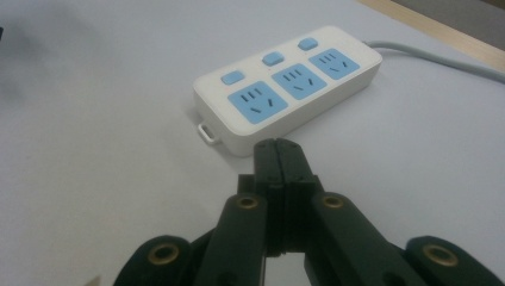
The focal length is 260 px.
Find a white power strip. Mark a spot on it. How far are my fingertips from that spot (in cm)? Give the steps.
Where the fingertips would meet: pixel (272, 158), depth ≈ 11.2 cm
White power strip: pixel (263, 94), depth ≈ 19.9 cm
Ahead = object depth - fingertip depth = 19.9 - 11.2 = 8.7 cm
Right of the fingertips ≈ 0.0 cm
Down from the fingertips ≈ -4.3 cm
Straight-line distance = √(ahead² + right² + down²) = √(8.7² + 0.0² + (-4.3)²) = 9.7 cm
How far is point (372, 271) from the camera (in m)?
0.049
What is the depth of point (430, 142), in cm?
22.0
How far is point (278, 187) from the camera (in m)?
0.082
